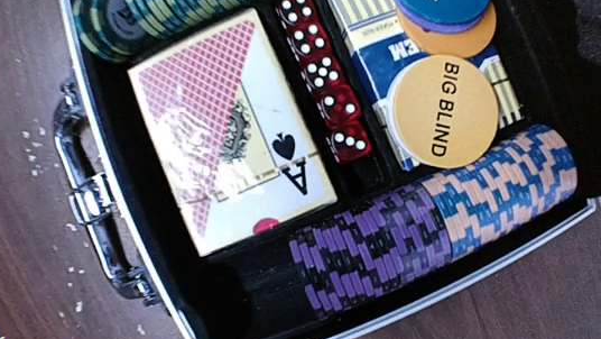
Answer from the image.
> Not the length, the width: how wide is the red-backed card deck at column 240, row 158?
63 mm
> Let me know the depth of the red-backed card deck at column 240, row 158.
154 mm
